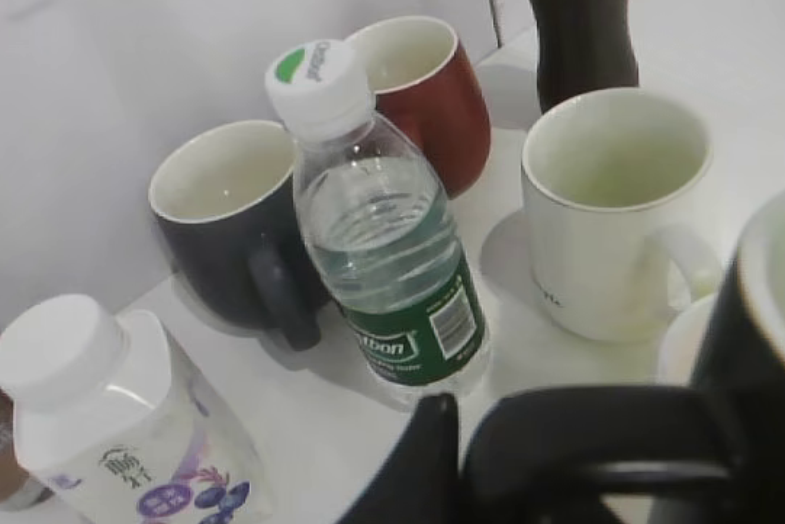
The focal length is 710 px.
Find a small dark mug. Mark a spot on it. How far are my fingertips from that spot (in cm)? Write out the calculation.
Where the fingertips would meet: at (474, 468), depth ≈ 12.0 cm
Small dark mug: at (234, 217), depth ≈ 32.9 cm
Forward = object depth − fingertip depth = 32.9 − 12.0 = 20.9 cm
Right of the fingertips ≈ -10.6 cm
Down from the fingertips ≈ -5.4 cm
Total distance = √(forward² + right² + down²) = √(20.9² + (-10.6)² + (-5.4)²) = 24.0 cm
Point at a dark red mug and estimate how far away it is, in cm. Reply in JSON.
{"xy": [417, 86], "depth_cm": 38.2}
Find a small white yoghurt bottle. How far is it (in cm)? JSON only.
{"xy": [103, 427], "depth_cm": 24.6}
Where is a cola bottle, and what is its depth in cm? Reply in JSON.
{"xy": [582, 13], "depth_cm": 38.8}
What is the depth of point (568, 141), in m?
0.34
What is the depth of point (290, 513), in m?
0.31
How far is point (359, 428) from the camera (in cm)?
33.5
